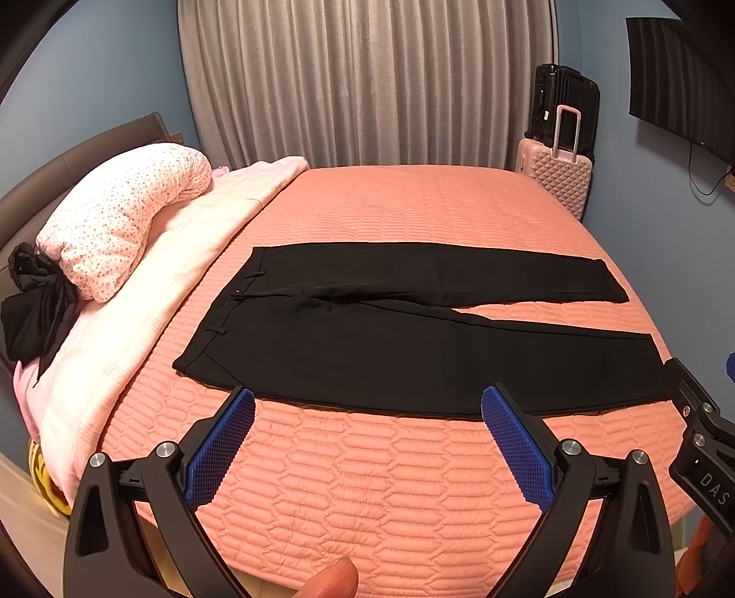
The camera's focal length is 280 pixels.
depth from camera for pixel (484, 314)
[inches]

19.6 in.

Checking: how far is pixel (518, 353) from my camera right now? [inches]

16.3 in.

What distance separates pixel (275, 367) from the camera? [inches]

17.0 in.

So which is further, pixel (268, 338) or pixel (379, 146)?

Pixel (379, 146).

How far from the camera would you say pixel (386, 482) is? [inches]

11.9 in.

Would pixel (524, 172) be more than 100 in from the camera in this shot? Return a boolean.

False

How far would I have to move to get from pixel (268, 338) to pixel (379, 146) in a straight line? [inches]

60.6 in.

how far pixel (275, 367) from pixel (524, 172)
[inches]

63.2 in.

